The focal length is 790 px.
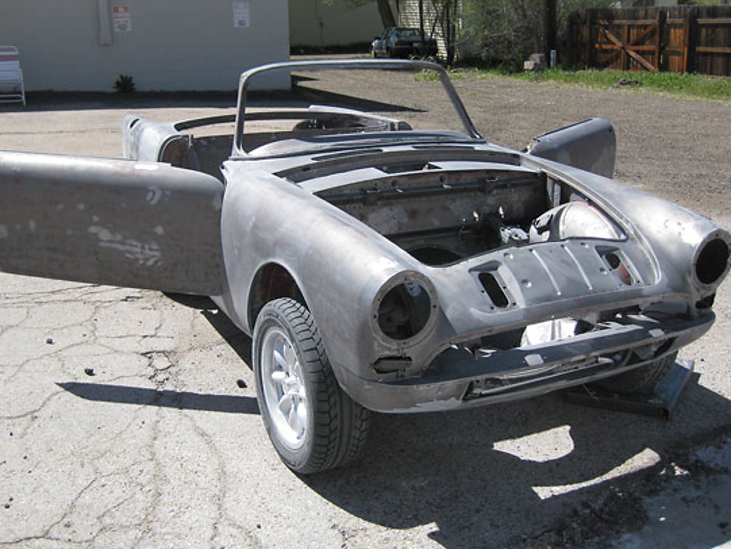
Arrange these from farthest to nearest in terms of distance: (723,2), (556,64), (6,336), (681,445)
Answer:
(723,2) > (556,64) > (6,336) > (681,445)

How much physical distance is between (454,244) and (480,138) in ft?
2.97

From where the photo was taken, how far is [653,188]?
313 inches

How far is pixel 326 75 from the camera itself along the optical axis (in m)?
24.6

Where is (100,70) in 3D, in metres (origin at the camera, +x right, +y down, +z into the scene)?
(-6.08, -4.67, 18.02)

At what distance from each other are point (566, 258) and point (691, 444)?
3.51ft

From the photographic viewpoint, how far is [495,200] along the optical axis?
4.09 meters

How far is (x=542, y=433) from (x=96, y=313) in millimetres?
2886

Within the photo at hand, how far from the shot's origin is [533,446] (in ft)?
11.2

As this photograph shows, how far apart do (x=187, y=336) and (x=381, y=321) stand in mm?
2017

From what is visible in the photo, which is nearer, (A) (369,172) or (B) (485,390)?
(B) (485,390)

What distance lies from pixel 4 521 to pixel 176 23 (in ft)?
56.1

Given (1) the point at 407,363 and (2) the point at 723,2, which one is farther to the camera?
(2) the point at 723,2

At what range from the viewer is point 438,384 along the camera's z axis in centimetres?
267

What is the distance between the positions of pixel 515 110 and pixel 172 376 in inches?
473

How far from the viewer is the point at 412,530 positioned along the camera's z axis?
2860 millimetres

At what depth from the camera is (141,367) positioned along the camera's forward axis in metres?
4.19

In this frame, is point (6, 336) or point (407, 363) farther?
point (6, 336)

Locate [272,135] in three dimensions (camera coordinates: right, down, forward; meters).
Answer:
(-0.63, -0.94, 5.36)

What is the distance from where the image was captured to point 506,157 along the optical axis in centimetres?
427

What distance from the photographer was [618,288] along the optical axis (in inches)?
118

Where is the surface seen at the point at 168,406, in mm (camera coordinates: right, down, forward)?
(-941, 628, 3763)

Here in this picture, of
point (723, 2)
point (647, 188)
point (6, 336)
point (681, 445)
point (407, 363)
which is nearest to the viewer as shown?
point (407, 363)
